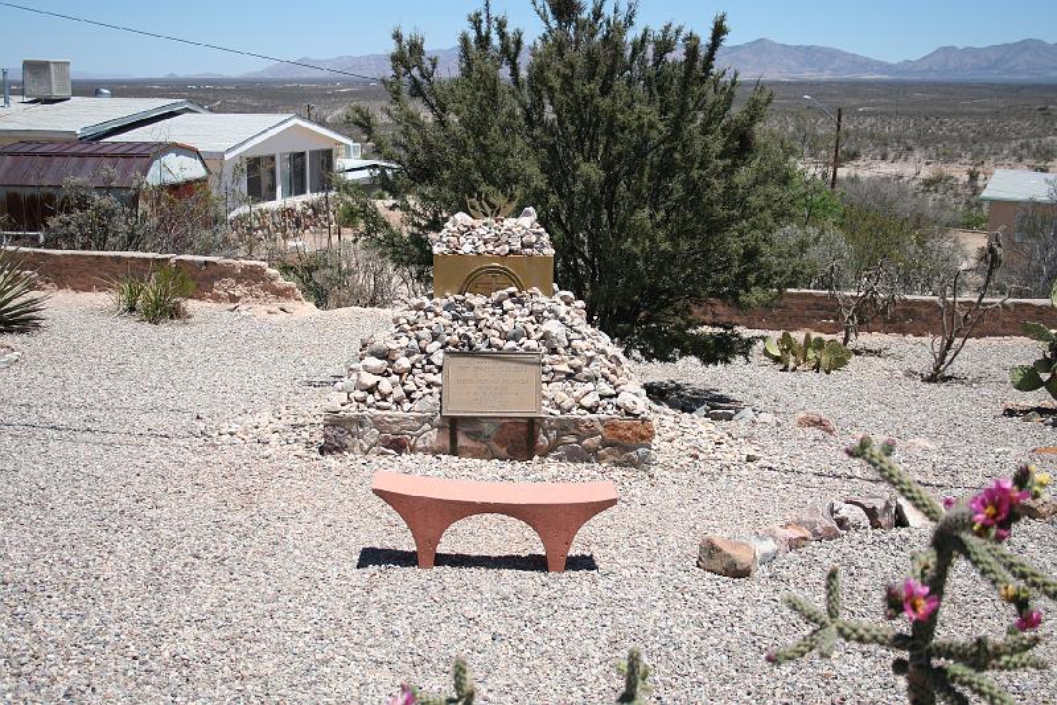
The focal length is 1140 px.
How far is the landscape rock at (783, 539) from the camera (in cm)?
675.4
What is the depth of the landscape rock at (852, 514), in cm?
708.6
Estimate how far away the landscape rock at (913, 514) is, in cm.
708.2
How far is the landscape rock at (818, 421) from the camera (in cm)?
1034.4
